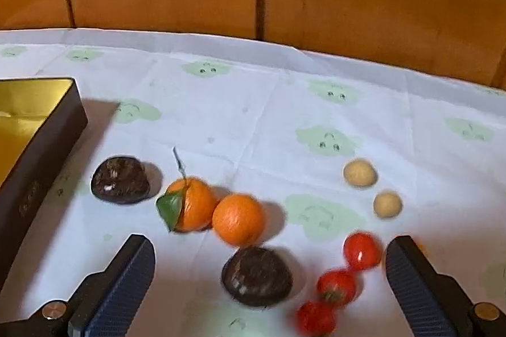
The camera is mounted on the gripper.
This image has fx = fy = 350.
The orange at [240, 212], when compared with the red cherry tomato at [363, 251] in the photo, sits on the left.
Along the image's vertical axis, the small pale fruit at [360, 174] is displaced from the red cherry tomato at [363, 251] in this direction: up.
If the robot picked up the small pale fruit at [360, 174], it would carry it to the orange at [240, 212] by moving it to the left in the frame.
